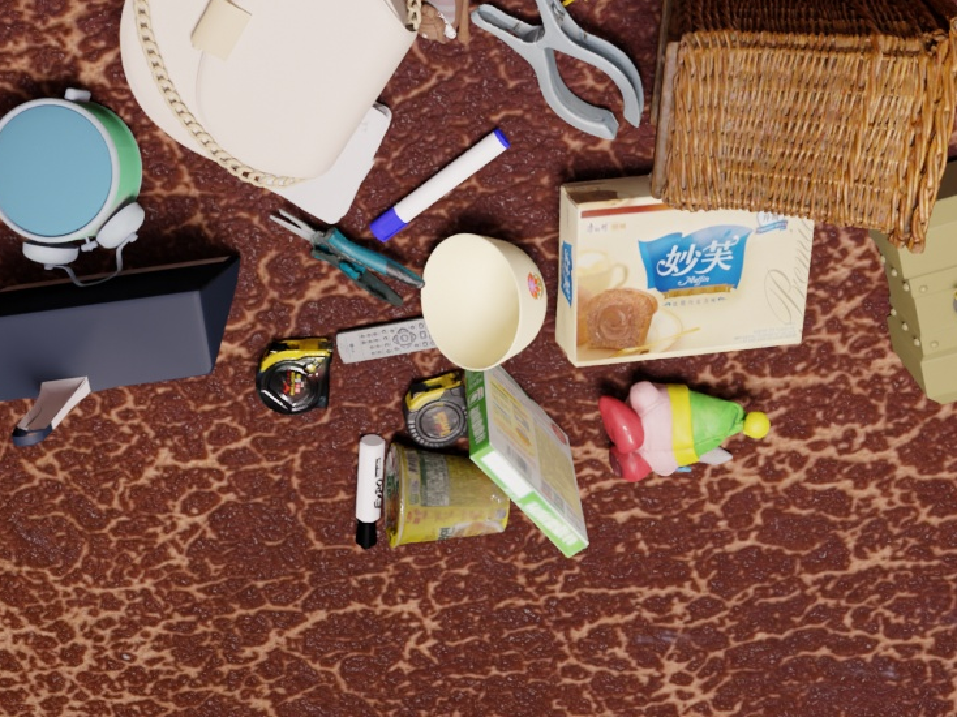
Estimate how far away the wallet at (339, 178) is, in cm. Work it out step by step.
Edge pixels: (283, 198), (389, 107)
True size ~ 12.0 cm
Size in pixels = sqrt((389 - 283)**2 + (198 - 107)**2) = 140 px
Focal length ~ 1200 px
Depth = focal length * true size / size in pixels = 1200 * 12.0 / 140 = 102.9 cm
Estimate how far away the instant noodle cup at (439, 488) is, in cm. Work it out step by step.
Edge pixels: (383, 501), (509, 501)
True size ~ 12.0 cm
Size in pixels = 509 - 383 = 126 px
Depth = focal length * true size / size in pixels = 1200 * 12.0 / 126 = 114.3 cm
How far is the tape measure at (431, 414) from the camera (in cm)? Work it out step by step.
Edge pixels: (435, 375), (435, 448)
True size ~ 6.9 cm
Size in pixels = 448 - 375 = 73 px
Depth = focal length * true size / size in pixels = 1200 * 6.9 / 73 = 113.4 cm
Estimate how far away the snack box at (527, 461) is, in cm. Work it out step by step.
Edge pixels: (465, 372), (574, 555)
True size ~ 18.8 cm
Size in pixels = sqrt((574 - 465)**2 + (555 - 372)**2) = 213 px
Depth = focal length * true size / size in pixels = 1200 * 18.8 / 213 = 105.9 cm
